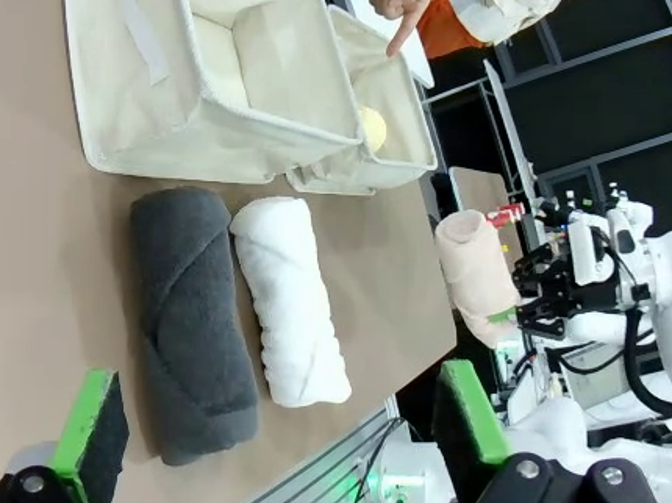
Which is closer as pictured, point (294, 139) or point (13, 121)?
point (13, 121)

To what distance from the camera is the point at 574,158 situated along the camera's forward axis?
12.293ft

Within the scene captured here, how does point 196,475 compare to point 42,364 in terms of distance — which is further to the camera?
point 196,475

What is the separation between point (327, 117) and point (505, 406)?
5.583ft

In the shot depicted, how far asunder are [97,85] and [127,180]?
0.09 metres

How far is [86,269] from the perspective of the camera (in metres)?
0.40

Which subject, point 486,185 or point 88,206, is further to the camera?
point 486,185

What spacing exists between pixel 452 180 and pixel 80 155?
5.843 feet

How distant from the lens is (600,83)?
354.8 centimetres

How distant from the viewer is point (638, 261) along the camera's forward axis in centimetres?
64.4

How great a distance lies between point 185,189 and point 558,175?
12.569ft

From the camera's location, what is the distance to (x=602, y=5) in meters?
3.41

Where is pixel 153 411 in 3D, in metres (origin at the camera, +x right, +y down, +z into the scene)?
(-0.138, 0.125, 0.411)

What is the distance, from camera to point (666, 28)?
3.21 metres

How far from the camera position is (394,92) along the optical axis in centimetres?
91.6

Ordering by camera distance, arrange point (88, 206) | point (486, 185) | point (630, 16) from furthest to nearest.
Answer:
1. point (630, 16)
2. point (486, 185)
3. point (88, 206)

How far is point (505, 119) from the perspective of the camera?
392.7 centimetres

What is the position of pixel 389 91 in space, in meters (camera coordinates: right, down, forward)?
(0.093, -0.265, 0.917)

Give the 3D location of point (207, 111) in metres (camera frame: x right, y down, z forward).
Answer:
(-0.093, -0.102, 0.398)

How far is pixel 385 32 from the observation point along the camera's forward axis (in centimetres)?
136.4

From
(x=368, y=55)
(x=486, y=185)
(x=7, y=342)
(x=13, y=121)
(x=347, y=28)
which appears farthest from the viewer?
(x=486, y=185)

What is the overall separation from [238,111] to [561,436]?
2.485 feet

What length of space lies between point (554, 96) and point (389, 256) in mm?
3335
